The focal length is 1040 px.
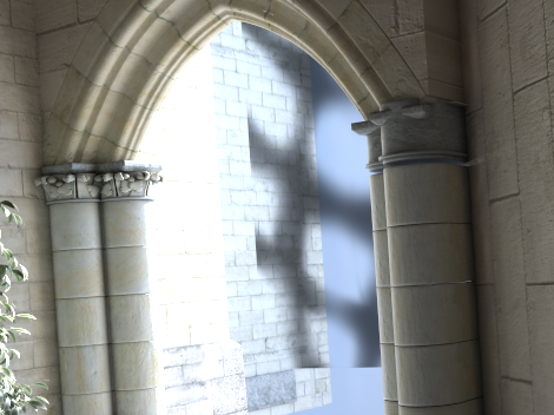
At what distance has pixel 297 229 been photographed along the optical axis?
6606 millimetres

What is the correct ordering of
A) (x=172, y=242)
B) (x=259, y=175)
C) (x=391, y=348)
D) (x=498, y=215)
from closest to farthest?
(x=498, y=215), (x=391, y=348), (x=172, y=242), (x=259, y=175)

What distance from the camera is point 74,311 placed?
16.6 feet

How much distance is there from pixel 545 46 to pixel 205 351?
318 centimetres

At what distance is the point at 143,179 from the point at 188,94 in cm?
110

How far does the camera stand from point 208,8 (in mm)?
4824

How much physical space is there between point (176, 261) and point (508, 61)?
271cm

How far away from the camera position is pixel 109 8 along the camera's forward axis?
4974 millimetres

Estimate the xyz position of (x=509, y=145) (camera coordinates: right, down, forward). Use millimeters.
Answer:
(837, -224, 3729)

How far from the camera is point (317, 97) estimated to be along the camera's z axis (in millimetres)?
6542

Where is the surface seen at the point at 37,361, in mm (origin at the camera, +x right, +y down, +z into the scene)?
(-1137, 735, 5044)

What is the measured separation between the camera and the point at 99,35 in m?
5.01

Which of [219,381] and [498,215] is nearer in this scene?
[498,215]

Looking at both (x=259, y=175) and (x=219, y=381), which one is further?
(x=259, y=175)

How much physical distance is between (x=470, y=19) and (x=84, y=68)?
1922 mm

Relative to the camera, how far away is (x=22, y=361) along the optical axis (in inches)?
196

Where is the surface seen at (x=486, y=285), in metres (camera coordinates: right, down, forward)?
(0.82, 0.30, 4.02)

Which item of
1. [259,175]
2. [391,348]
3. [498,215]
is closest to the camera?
[498,215]

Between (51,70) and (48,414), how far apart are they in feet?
5.42

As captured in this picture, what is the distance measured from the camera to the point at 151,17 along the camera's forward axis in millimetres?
4906

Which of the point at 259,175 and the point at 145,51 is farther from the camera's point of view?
the point at 259,175

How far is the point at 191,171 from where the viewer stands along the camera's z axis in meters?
6.08

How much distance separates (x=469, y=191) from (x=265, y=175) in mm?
2737
